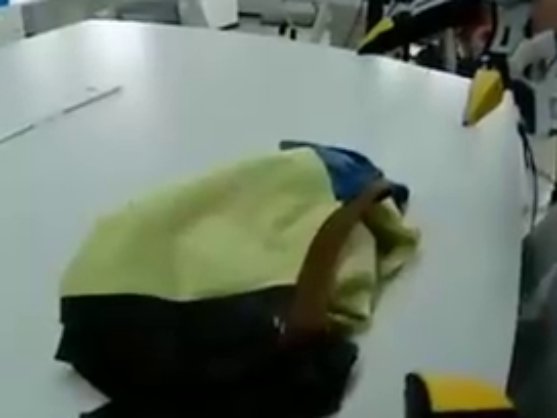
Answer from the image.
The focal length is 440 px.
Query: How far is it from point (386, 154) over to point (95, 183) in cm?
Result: The segment joining point (386, 154) and point (95, 183) has a length of 31.6 cm.
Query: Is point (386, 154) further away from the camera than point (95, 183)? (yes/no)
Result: yes
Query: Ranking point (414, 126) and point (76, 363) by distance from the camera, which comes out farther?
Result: Comparing how far point (414, 126) and point (76, 363) are from the camera, the farther is point (414, 126).
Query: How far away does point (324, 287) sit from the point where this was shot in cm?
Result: Point (324, 287) is at a depth of 25.1 cm.
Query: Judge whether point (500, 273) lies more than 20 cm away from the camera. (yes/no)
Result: yes
